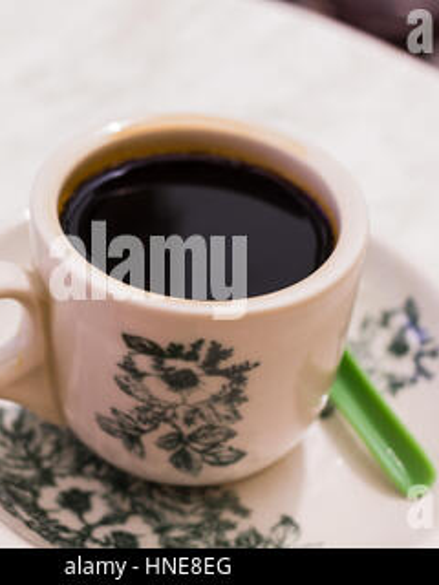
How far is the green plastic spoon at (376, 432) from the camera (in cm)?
47.3
